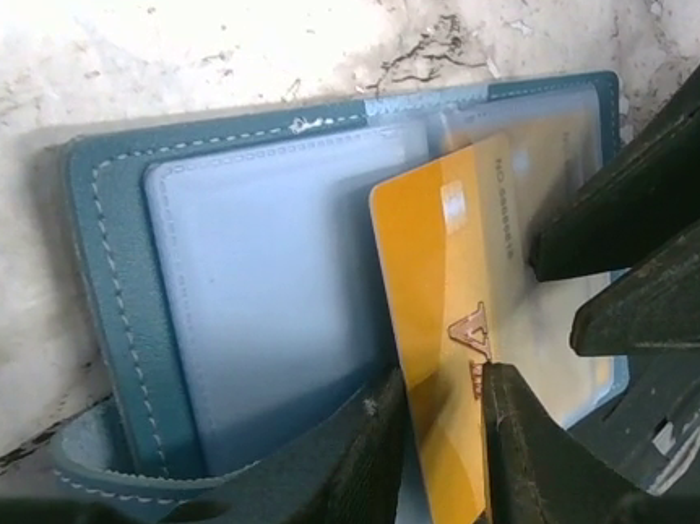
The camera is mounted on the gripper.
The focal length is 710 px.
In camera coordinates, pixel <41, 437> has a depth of 4.5 inches.
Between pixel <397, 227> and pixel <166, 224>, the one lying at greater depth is pixel <397, 227>.
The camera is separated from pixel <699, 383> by 11.2 inches.
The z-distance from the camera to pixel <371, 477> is 3.8 inches.
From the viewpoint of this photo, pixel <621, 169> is 6.4 inches away.
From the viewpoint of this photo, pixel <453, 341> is 6.1 inches away.
